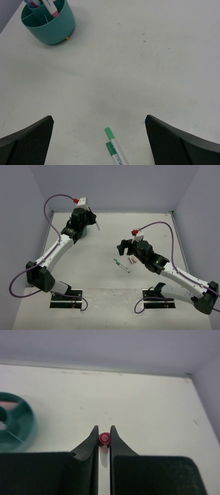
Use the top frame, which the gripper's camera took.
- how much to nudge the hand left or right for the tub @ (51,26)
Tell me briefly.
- 0.139 m left, more or less.
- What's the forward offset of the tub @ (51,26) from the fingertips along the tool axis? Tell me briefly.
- Approximately 0.358 m.
